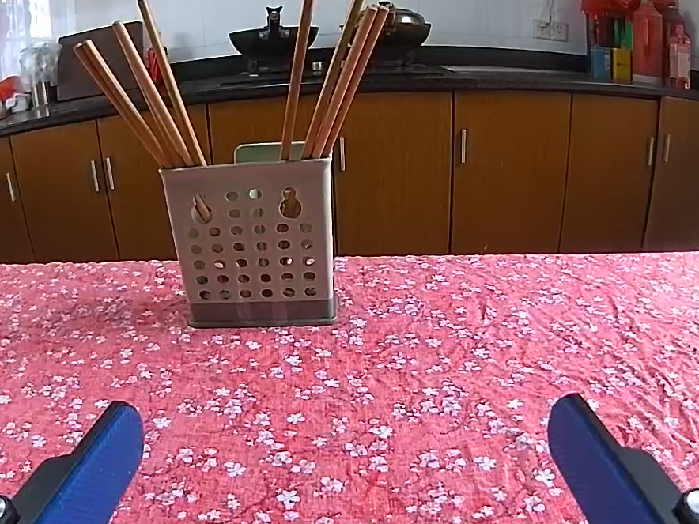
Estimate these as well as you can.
Question: Any idea how wide the perforated holder near x=258, y=243 is?
Answer: 0.131m

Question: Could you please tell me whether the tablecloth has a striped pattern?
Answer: No, its pattern is floral.

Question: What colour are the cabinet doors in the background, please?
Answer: The cabinet doors are brown.

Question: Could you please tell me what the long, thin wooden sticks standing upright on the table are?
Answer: They appear to be chopsticks.

Question: In this picture, how far from the camera is the perforated holder near x=258, y=243?
Answer: 0.385m

